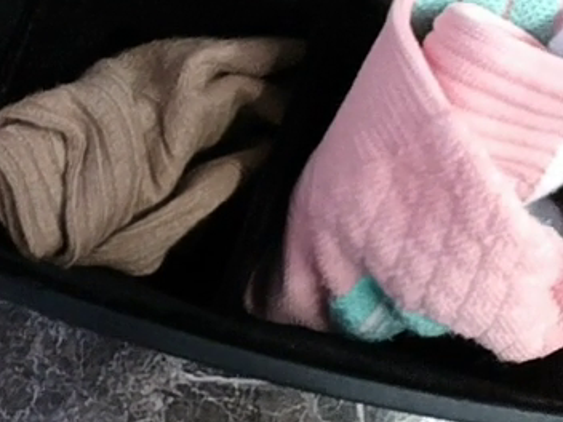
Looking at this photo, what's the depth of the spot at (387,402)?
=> 4.3 inches
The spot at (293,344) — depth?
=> 4.4 inches
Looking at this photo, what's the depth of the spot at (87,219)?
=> 4.7 inches
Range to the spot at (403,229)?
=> 4.2 inches
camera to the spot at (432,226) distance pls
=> 4.0 inches
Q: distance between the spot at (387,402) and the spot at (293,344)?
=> 0.9 inches
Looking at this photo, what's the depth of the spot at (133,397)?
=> 7.0 inches
